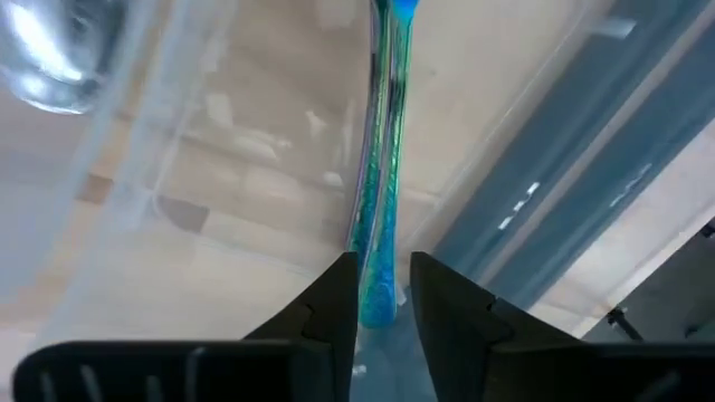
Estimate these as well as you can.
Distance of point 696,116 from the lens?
From the viewpoint of this photo, point 696,116 is 168 millimeters away.
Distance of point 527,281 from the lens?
From the viewpoint of this photo, point 527,281 is 212 millimeters away.
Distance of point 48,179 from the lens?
From the viewpoint of this photo, point 48,179 is 129 millimeters away.
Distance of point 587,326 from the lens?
From the viewpoint of this photo, point 587,326 is 284 millimeters away.
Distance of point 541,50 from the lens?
From the viewpoint of this photo, point 541,50 is 146 millimeters away.
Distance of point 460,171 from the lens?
From the viewpoint of this photo, point 460,171 is 171 millimeters away.
